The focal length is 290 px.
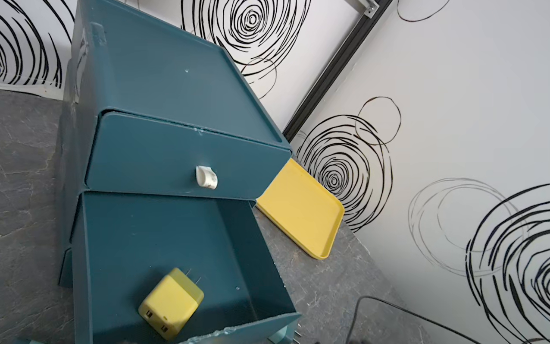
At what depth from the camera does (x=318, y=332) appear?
0.460 metres

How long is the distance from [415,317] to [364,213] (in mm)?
255

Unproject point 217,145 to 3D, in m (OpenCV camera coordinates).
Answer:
(-0.052, -0.021, 0.251)

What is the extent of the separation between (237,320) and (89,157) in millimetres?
214

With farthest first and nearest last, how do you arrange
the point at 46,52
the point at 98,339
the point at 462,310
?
the point at 462,310 > the point at 46,52 > the point at 98,339

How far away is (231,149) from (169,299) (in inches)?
5.45

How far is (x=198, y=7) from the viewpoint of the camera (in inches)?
22.62

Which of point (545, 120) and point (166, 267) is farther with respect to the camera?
point (545, 120)

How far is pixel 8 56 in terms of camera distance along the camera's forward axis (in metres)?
0.433

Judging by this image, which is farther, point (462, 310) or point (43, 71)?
point (462, 310)

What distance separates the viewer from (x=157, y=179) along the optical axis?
24.2cm

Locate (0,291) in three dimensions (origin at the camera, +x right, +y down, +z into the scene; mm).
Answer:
(-272, 111, 249)

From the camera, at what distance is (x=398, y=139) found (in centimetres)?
76.7

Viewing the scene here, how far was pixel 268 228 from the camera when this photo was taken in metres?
0.569

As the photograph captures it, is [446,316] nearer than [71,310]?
No

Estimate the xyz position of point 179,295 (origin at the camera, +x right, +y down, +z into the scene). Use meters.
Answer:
(-0.089, 0.107, 0.252)

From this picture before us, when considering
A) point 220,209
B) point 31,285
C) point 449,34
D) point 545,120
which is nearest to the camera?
point 31,285

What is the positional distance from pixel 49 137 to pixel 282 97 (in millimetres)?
608

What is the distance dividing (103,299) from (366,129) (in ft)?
2.419

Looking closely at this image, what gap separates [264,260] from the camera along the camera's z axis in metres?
0.321

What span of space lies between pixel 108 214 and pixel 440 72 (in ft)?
2.414

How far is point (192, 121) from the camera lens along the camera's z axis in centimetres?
23.5

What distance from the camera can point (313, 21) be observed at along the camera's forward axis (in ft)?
2.485
